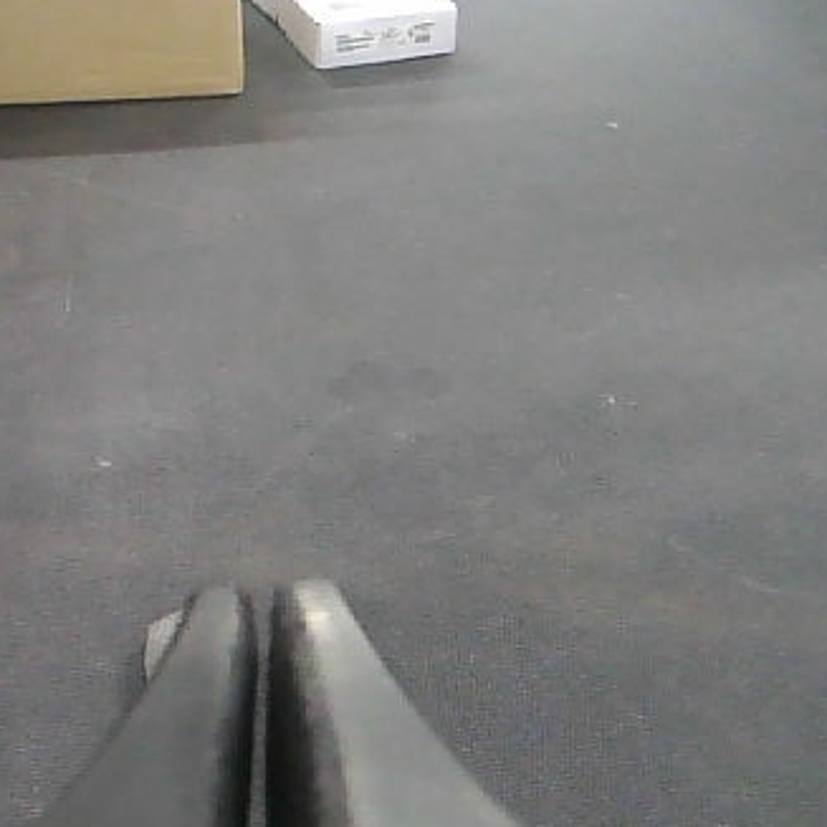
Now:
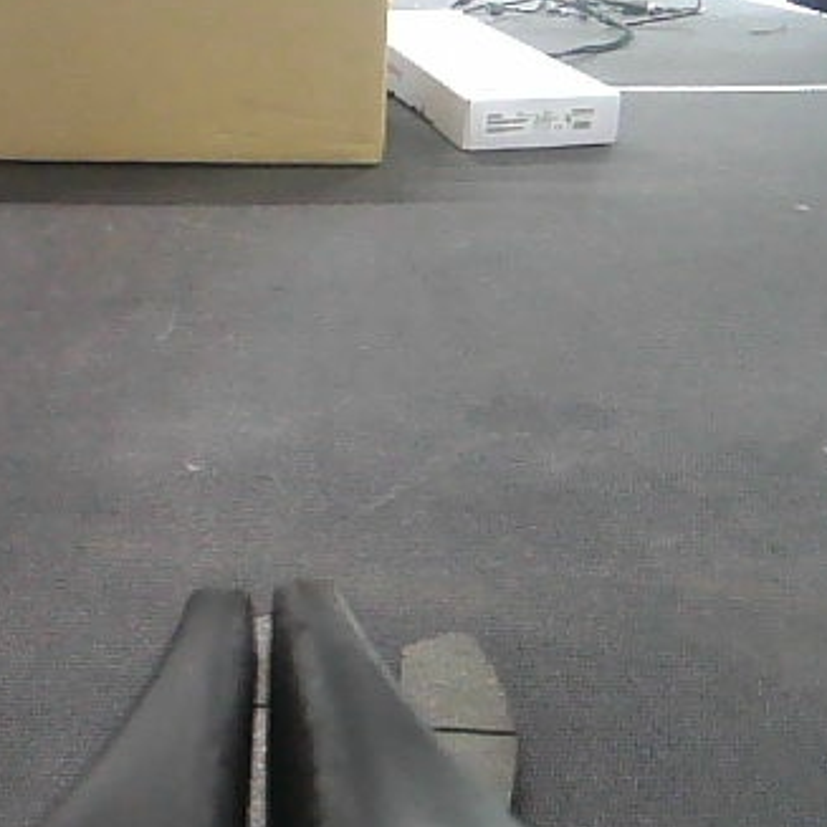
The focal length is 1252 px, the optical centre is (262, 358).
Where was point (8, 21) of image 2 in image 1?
out of view
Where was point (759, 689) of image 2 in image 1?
[547, 631]
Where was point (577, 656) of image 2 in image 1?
[416, 615]
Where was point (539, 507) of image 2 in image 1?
[387, 477]
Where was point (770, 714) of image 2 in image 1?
[553, 652]
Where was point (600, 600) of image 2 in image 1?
[433, 562]
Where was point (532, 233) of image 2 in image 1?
[379, 173]
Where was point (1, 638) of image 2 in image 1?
out of view
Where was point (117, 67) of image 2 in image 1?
out of view
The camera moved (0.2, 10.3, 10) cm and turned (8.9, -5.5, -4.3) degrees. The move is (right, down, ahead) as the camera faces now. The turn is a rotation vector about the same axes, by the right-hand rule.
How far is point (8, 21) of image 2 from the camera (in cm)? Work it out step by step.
Match in image 1: out of view, so can't triangulate
Depth by eye: about 100.2 cm
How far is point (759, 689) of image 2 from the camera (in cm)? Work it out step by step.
Match in image 1: (547, 631)
Lens distortion: small
With the camera's turn undone = (547, 631) rotated by (-8.9, 5.5, 4.3) degrees = (664, 882)
Shift in y = 882 - 689 = 193 px
Pixels from centre = 882 - 358 = 524 px
Depth = (focal length * move down - pixels from centre * move ahead) / shift = (1252 * 10.3 - 524 * 10) / 193 = (12895.6 - 5240) / 193 = 7655.6 / 193 = 39.7 cm
